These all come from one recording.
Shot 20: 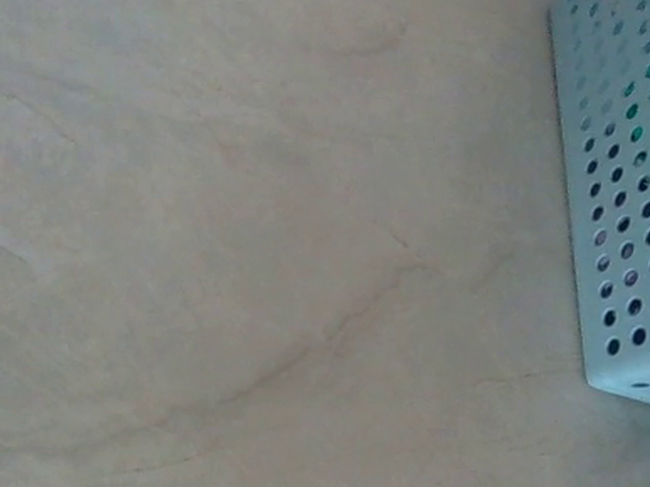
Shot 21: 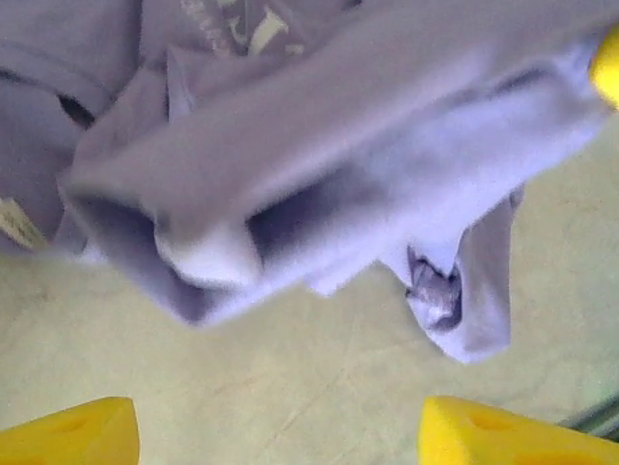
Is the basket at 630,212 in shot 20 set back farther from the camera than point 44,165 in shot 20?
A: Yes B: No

A

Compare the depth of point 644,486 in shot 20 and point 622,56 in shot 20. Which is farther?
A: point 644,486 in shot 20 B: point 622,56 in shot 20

B

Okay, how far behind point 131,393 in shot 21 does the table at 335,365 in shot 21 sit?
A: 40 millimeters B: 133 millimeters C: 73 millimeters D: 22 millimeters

C

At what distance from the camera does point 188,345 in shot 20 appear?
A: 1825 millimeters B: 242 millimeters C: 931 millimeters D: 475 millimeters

B

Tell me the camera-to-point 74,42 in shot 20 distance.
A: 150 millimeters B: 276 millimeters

B

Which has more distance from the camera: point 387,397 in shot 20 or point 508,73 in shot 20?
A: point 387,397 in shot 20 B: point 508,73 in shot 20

B

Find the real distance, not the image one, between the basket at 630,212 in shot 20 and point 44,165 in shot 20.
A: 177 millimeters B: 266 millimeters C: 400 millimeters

B

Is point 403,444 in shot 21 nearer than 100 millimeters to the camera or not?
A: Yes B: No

B

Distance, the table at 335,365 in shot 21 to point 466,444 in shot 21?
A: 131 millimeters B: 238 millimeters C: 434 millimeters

B

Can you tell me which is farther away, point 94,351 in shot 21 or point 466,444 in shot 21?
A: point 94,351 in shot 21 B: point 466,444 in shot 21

A

